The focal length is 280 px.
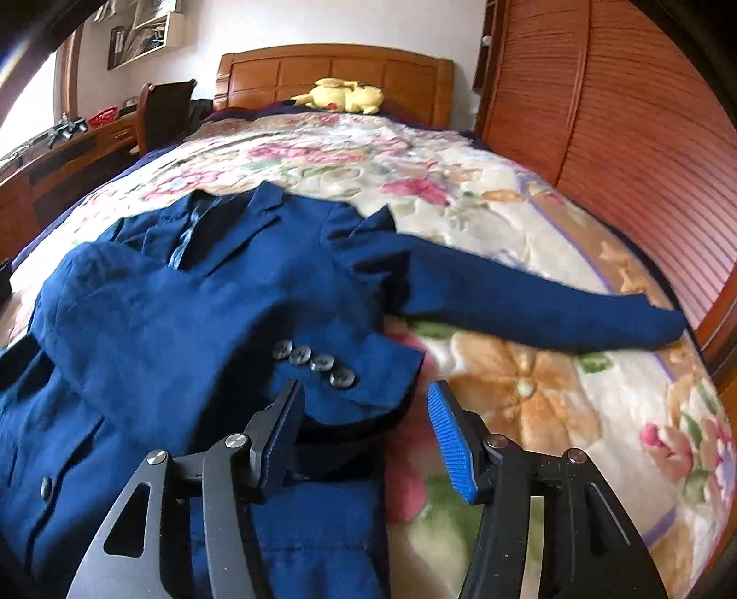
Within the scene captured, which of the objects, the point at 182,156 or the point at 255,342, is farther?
the point at 182,156

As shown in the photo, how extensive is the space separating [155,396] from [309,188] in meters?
0.411

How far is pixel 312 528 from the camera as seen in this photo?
10.7 centimetres

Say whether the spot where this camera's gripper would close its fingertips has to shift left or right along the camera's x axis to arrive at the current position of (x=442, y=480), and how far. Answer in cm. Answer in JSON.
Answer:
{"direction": "right", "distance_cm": 4.2}

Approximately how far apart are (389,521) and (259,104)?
1828 millimetres

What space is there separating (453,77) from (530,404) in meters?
1.816

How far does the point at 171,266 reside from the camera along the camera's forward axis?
0.239m

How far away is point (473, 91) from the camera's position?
4.185ft

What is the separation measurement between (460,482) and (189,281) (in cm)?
24.4

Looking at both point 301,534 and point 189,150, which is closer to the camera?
point 301,534

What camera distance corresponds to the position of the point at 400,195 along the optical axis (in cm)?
44.9

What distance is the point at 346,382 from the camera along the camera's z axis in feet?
0.509

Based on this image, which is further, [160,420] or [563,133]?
[563,133]

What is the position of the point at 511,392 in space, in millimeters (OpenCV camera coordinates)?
(107, 58, 187)

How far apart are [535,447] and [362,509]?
0.125m

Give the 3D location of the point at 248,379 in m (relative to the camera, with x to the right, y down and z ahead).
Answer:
(-0.069, 0.038, 0.153)

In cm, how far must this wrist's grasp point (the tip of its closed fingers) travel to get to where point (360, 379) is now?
3.0

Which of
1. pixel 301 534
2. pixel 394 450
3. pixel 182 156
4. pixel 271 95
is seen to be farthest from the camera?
pixel 271 95

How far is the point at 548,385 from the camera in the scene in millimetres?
193

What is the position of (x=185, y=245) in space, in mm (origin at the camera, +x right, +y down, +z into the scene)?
(-199, -75, 260)

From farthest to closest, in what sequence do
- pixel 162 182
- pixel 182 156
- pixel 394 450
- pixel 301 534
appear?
1. pixel 182 156
2. pixel 162 182
3. pixel 394 450
4. pixel 301 534

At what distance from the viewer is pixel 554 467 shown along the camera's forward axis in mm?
61

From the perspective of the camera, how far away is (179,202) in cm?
34.6

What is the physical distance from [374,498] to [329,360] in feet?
0.272

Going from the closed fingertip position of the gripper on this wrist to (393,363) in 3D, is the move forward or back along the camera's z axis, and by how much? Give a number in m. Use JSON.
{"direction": "forward", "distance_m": 0.037}

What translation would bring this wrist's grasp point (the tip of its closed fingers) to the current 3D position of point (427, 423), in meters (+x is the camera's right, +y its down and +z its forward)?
(0.036, 0.032, 0.038)

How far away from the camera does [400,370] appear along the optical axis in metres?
0.162
